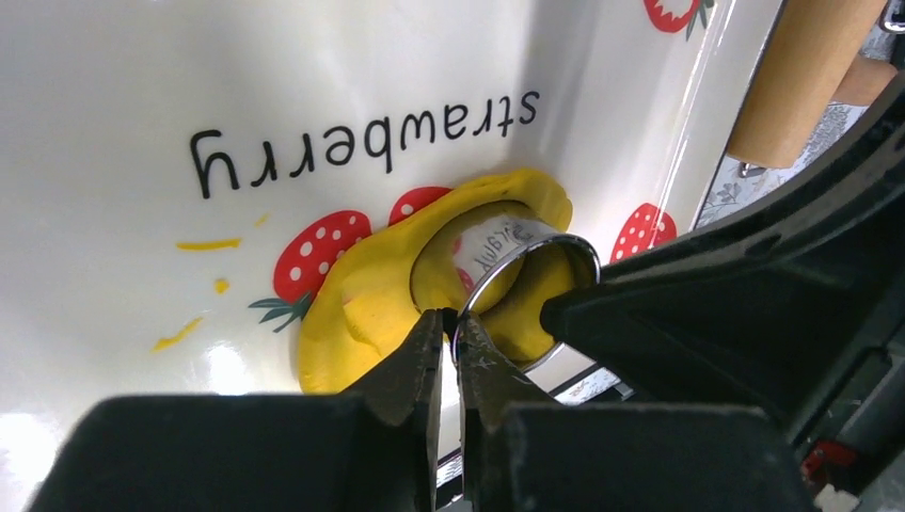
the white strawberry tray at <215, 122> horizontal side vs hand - left
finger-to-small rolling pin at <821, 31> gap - 0.21 m
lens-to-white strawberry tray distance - 0.10 m
